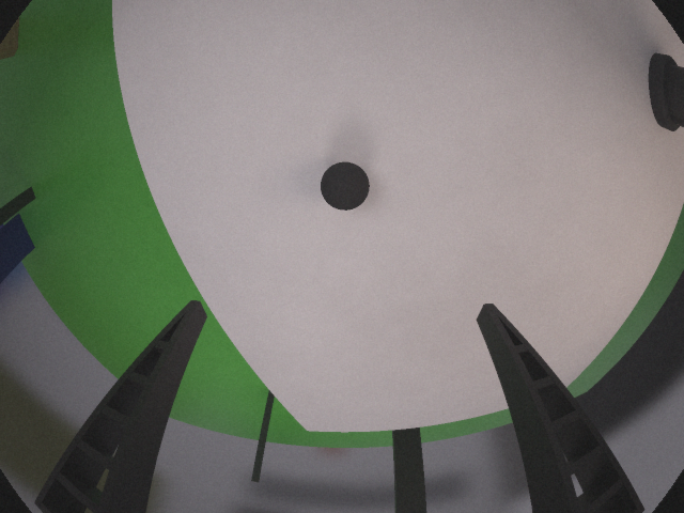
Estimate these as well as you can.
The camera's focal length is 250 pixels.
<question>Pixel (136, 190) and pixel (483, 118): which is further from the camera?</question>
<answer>Pixel (136, 190)</answer>
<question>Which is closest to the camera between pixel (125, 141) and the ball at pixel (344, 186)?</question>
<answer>The ball at pixel (344, 186)</answer>
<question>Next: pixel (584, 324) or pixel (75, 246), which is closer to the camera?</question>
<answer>Pixel (584, 324)</answer>
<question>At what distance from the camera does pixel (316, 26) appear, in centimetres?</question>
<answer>10.4 centimeters</answer>
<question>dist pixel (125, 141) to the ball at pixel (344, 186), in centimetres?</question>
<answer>124.1 centimeters</answer>
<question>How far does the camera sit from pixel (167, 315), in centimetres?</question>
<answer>141.5 centimeters</answer>
